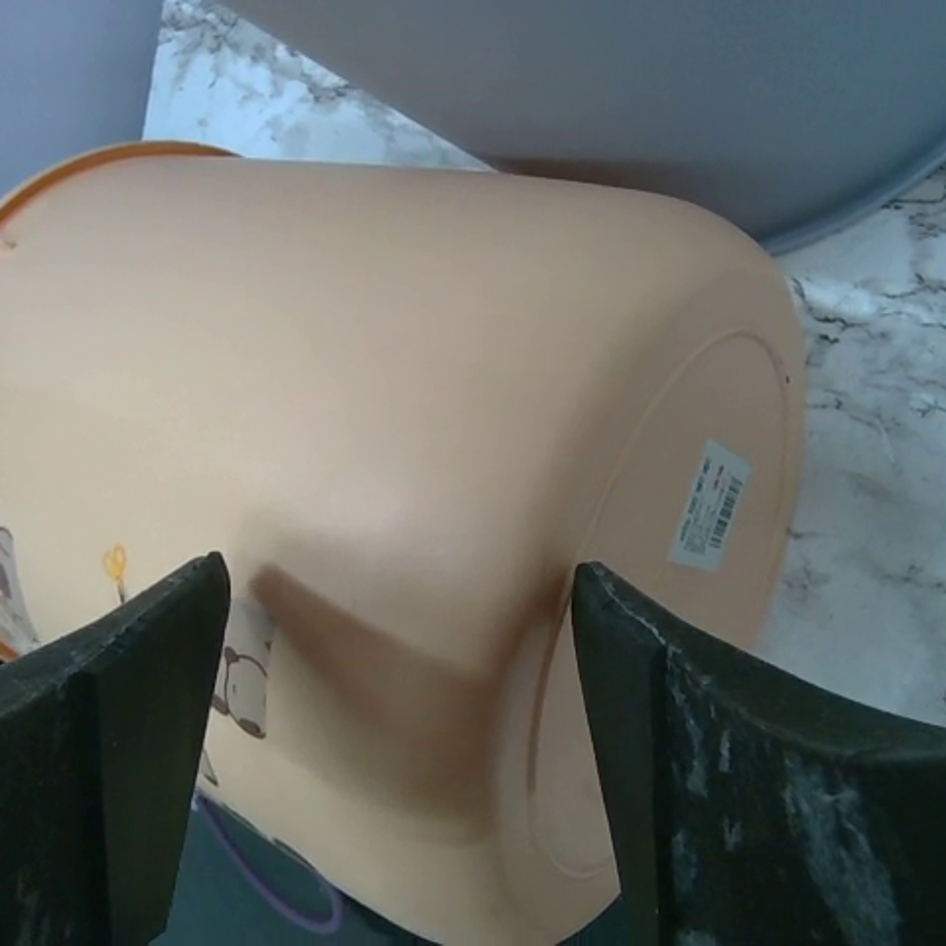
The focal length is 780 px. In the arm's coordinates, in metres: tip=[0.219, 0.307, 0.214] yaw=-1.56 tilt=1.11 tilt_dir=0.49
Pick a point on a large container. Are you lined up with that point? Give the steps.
Large container: pixel (416, 393)
Where the gripper would land if it went straight down: (395, 579)
Error right in the picture: about 0.008 m
Error up in the picture: about 0.035 m
Picture right, in the arm's axes = (cos(yaw), sin(yaw)) = (cos(-1.56), sin(-1.56)) = (0.011, -1.000)
Picture up, in the arm's axes = (-sin(yaw), cos(yaw)) = (1.000, 0.011)
Move = error right * picture right + error up * picture up = 0.008 * (0.011, -1.000) + 0.035 * (1.000, 0.011) = (0.035, -0.008) m
New position = tip + move = (0.219, 0.307) + (0.035, -0.008) = (0.254, 0.299) m
Length of the move = sqrt(0.035^2 + (-0.008)^2) = 0.036 m
Lined up (within 0.02 m)? 0.036 >= 0.02, so no
